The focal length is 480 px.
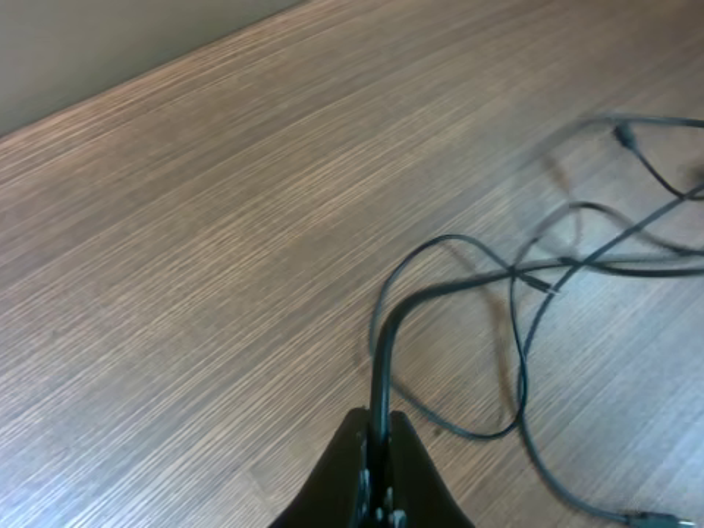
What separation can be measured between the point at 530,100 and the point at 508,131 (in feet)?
0.143

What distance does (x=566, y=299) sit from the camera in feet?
1.175

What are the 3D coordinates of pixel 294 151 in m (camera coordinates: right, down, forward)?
(-0.044, -0.086, 0.369)

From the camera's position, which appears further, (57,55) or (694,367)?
(694,367)

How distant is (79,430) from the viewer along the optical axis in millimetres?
290

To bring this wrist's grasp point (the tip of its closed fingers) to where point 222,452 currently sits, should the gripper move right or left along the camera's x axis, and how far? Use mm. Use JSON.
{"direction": "left", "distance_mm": 84}

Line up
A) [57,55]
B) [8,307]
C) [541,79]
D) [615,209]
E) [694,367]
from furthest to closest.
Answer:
[541,79] → [615,209] → [694,367] → [57,55] → [8,307]

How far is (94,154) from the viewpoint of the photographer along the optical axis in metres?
0.347

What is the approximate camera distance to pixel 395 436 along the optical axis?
0.262 ft

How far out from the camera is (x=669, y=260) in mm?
382

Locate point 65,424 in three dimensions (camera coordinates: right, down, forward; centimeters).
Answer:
(-16.9, 9.5, 29.0)

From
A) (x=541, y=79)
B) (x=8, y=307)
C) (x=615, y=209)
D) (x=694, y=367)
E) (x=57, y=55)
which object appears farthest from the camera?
(x=541, y=79)

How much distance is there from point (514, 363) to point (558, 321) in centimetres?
5.0

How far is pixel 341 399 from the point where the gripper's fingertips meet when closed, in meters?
0.226

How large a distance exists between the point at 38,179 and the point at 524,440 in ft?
1.241

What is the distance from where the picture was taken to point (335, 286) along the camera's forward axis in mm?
338

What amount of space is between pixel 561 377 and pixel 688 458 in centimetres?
11.1

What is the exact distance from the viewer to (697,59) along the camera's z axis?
0.466 meters

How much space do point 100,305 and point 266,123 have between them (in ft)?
0.577

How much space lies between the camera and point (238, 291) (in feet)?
1.079

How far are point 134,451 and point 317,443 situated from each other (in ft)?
0.357

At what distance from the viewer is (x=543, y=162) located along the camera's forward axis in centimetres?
39.7

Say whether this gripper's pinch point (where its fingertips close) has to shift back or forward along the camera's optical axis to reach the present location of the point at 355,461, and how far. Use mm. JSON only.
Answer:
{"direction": "back", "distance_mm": 24}

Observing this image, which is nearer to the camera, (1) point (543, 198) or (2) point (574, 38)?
(1) point (543, 198)

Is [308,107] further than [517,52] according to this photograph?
No

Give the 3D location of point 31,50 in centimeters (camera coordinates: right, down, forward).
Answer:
(-20.5, -13.7, 31.7)

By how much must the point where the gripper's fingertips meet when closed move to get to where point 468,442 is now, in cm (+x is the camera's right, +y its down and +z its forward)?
(7.4, 8.6, 22.0)
